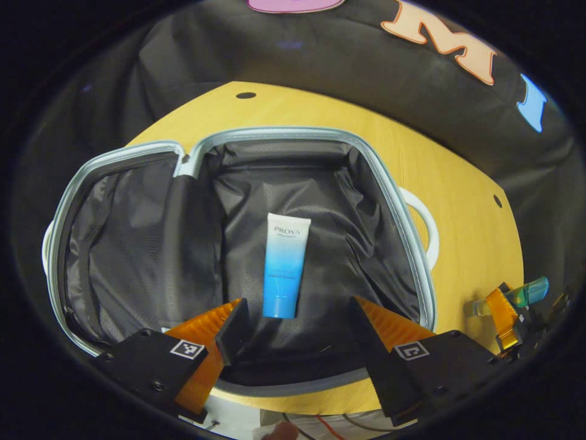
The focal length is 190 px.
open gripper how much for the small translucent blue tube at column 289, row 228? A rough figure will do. Probably around 4 cm.
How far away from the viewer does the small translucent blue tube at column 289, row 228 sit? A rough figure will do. Around 21 cm.
